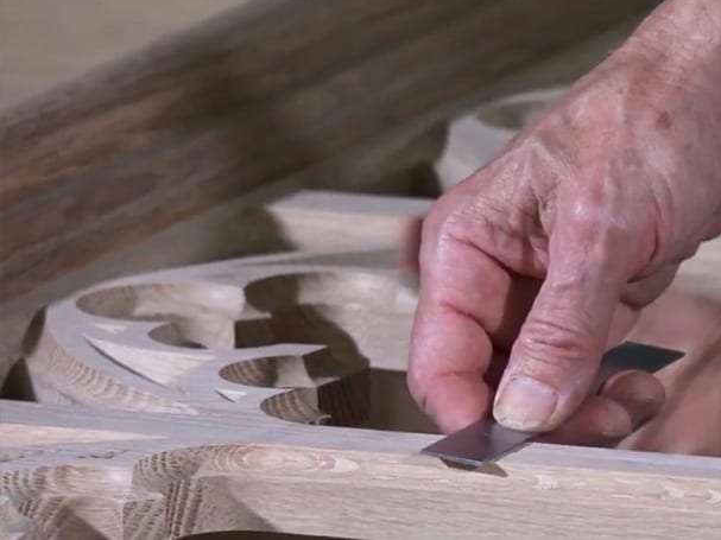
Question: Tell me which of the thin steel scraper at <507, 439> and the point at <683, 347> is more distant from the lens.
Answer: the point at <683, 347>

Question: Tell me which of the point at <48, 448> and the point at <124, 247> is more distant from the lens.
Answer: the point at <124, 247>

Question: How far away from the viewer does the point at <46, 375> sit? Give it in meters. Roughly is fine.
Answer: 0.74 m

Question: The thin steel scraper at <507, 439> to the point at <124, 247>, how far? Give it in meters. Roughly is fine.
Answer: 0.22 m

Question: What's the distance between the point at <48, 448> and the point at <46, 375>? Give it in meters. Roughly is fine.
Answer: 0.10 m

